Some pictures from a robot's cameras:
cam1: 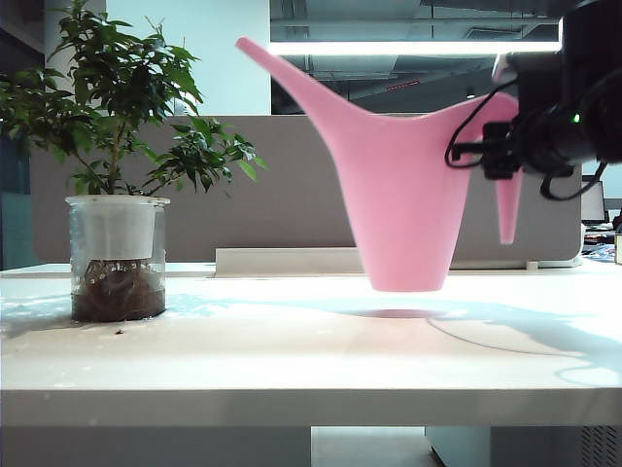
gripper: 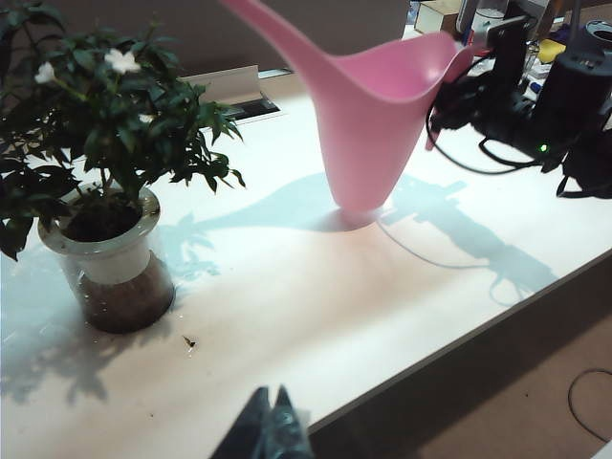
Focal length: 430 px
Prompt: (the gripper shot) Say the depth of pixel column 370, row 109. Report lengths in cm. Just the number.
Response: 47.6

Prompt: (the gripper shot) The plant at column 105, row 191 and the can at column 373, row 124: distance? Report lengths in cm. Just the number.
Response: 29.1

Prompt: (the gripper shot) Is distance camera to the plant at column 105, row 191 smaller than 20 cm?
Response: no

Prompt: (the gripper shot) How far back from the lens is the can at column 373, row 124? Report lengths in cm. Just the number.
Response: 49.2

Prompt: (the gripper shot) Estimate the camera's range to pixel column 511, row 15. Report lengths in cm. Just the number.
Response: 113.8

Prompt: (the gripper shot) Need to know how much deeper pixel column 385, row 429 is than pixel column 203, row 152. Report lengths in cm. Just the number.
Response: 69.2

